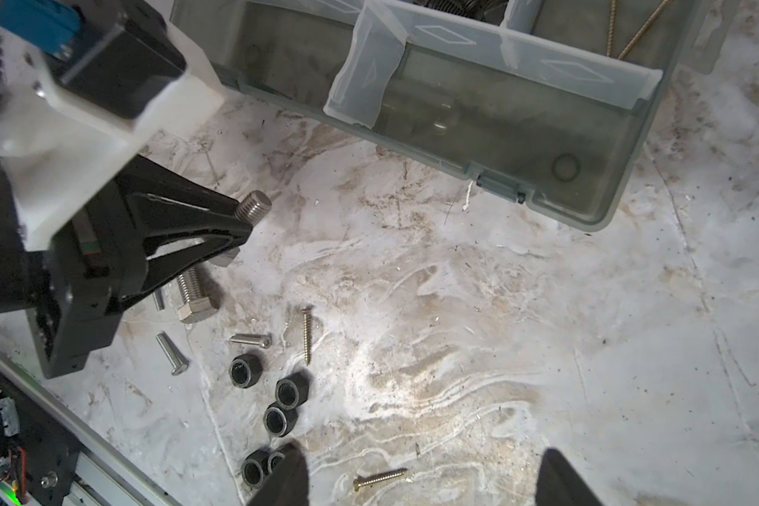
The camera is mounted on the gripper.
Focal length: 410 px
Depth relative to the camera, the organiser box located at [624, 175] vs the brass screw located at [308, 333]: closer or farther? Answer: closer
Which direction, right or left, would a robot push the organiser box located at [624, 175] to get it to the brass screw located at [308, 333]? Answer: left
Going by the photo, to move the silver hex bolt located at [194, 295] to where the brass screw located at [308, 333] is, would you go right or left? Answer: right
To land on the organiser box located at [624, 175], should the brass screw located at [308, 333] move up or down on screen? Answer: up
